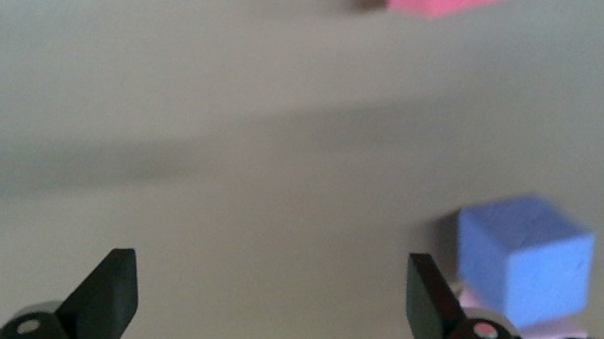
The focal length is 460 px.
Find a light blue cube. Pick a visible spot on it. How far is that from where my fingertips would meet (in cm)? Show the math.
Where the fingertips would meet: pixel (272, 276), depth ≈ 16.4 cm
Light blue cube: pixel (526, 257), depth ≈ 28.5 cm
Ahead = object depth − fingertip depth = 28.5 − 16.4 = 12.1 cm
Right of the fingertips ≈ 15.0 cm
Down from the fingertips ≈ 3.5 cm
Total distance = √(ahead² + right² + down²) = √(12.1² + 15.0² + 3.5²) = 19.6 cm
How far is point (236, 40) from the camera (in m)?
0.281
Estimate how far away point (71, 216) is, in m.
0.292
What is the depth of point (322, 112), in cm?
30.2
